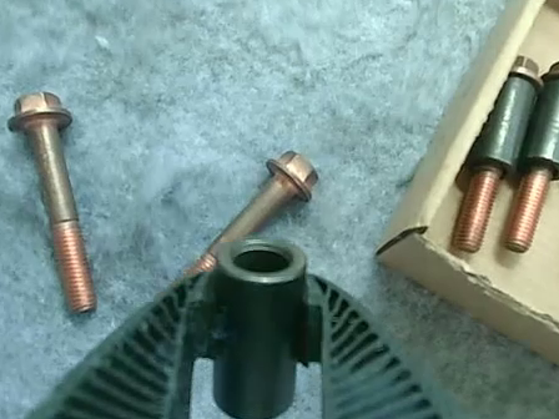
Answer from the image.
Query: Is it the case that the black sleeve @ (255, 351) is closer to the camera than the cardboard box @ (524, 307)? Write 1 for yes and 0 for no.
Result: 1
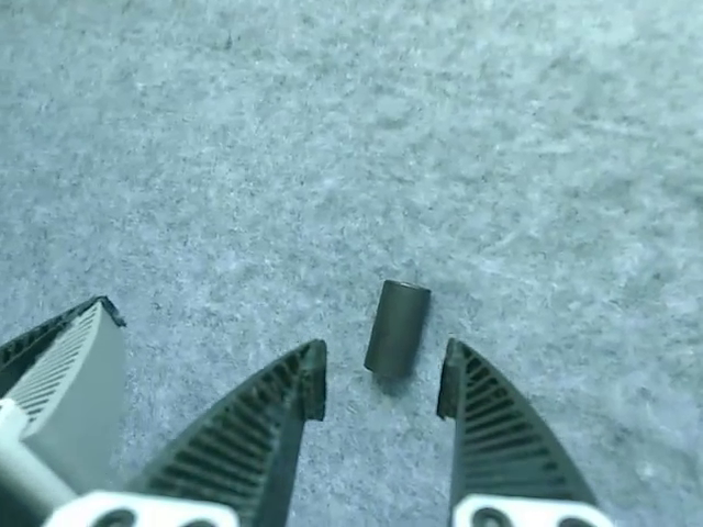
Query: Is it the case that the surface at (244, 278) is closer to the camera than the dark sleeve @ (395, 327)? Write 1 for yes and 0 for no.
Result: 0
